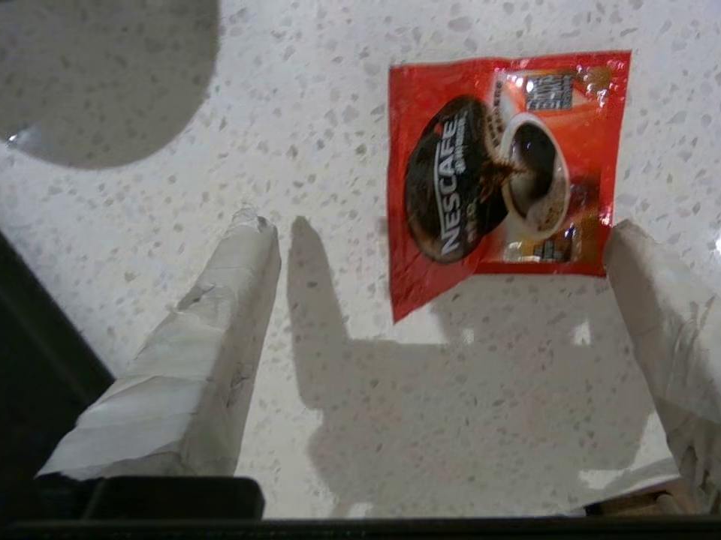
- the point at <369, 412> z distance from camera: 6.8 inches.
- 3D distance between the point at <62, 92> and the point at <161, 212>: 1.7 inches.
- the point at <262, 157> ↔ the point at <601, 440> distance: 5.7 inches.
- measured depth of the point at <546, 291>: 5.7 inches.
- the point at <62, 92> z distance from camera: 5.9 inches.
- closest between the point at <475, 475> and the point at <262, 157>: The point at <262, 157>.
